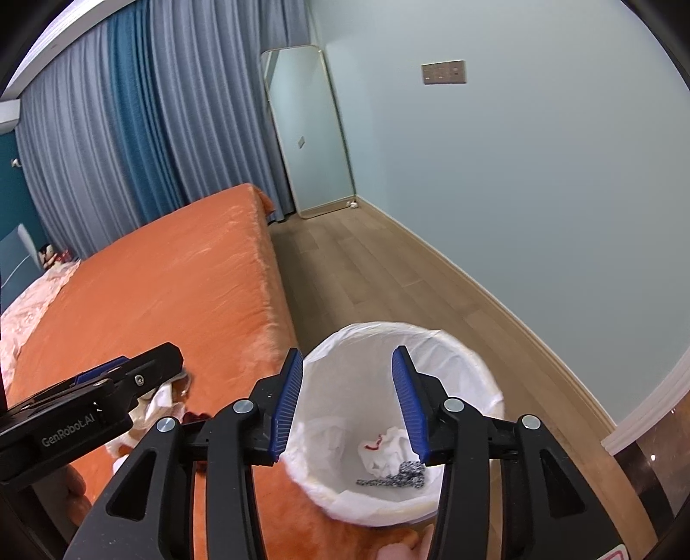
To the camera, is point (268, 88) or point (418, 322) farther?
point (268, 88)

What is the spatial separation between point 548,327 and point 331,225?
60.51 inches

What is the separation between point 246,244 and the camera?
740mm

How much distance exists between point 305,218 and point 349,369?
1.847m

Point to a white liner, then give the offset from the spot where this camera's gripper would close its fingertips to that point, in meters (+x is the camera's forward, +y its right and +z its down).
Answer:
(475, 366), offset (0.161, 0.155, 0.058)

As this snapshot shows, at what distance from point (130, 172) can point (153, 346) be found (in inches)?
71.79

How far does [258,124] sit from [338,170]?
756 mm

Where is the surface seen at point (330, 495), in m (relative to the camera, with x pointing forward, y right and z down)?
(0.193, -0.015, 0.190)

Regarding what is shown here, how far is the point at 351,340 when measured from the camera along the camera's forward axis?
1.187 ft

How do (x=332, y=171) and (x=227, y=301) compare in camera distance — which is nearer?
(x=227, y=301)

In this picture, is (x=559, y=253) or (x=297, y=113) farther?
(x=297, y=113)

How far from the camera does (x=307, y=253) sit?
1618mm

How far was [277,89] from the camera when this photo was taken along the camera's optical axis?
1544 mm

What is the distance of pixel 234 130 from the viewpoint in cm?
155.9

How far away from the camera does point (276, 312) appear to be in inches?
21.38

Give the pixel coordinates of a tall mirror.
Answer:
(311, 129)

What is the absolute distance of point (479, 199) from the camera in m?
0.880

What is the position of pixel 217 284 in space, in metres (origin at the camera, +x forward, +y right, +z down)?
(0.582, -0.307, -0.013)

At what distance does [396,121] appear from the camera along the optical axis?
3.823 ft
